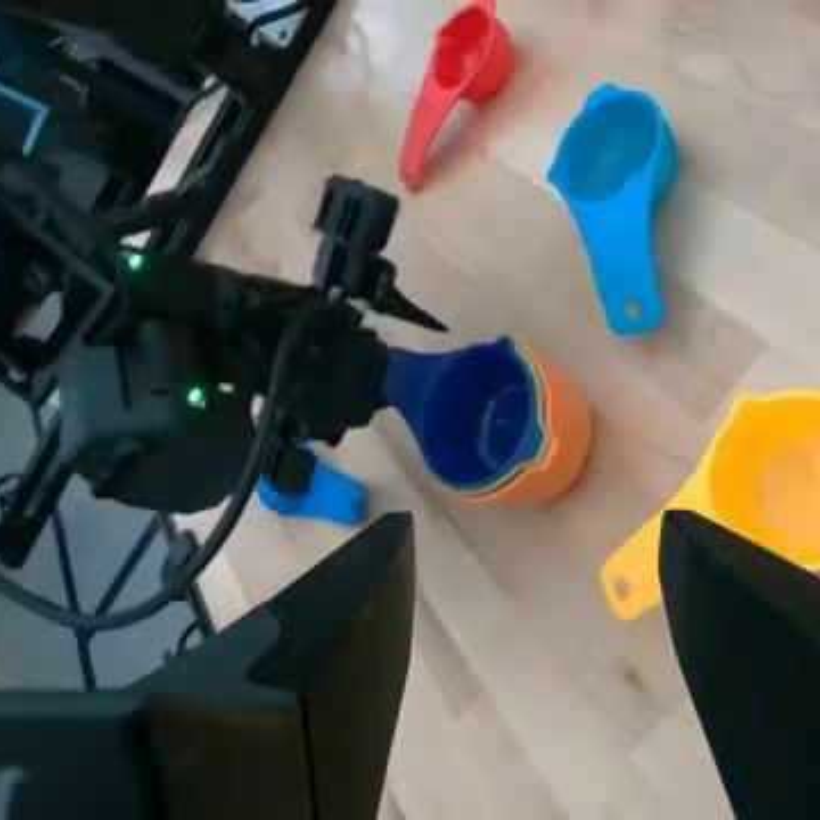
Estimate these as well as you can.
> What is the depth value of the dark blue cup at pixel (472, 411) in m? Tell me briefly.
The camera is 0.405 m from the dark blue cup at pixel (472, 411).
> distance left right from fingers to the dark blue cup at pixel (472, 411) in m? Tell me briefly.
0.006 m left, more or less.
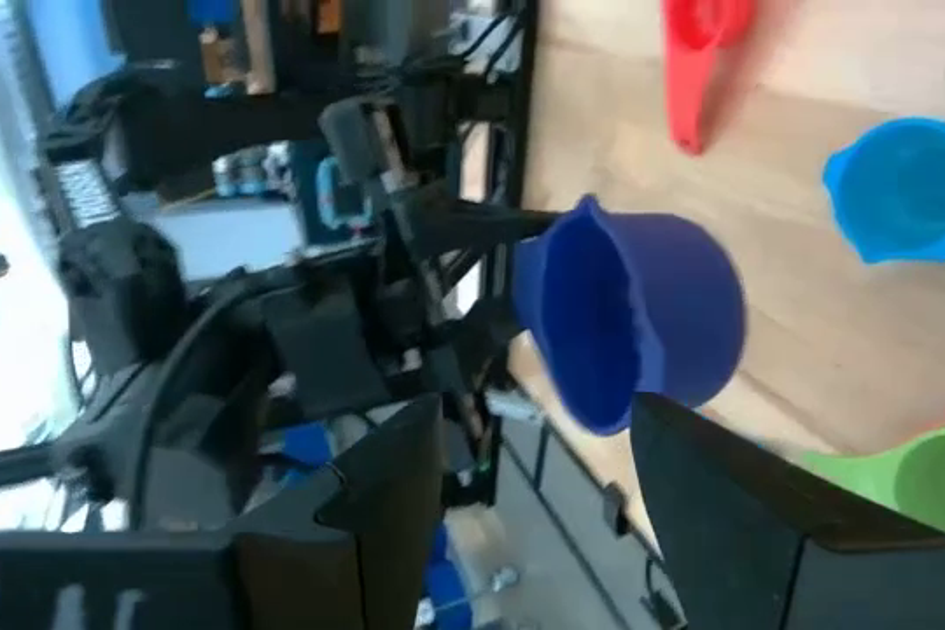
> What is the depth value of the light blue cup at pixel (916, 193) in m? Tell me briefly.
The camera is 0.282 m from the light blue cup at pixel (916, 193).
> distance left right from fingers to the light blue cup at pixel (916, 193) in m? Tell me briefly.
0.209 m right, more or less.
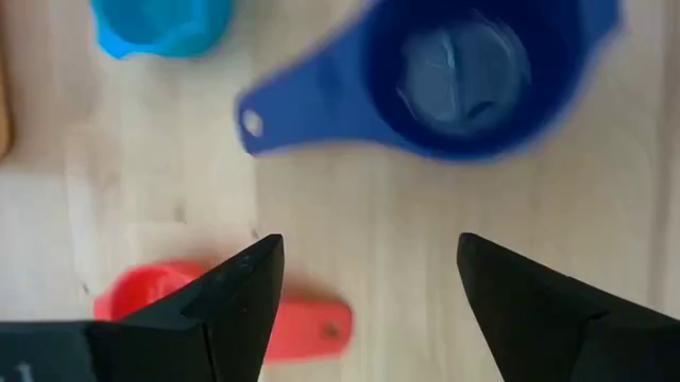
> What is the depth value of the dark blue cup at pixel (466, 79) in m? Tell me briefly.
The camera is 0.157 m from the dark blue cup at pixel (466, 79).
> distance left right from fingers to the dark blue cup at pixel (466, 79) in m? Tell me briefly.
0.046 m right, more or less.
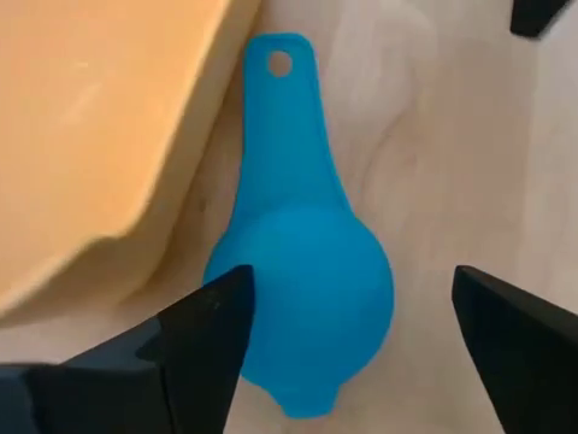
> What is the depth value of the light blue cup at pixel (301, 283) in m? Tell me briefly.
The camera is 0.115 m from the light blue cup at pixel (301, 283).
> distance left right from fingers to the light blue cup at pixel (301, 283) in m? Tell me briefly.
0.016 m left, more or less.
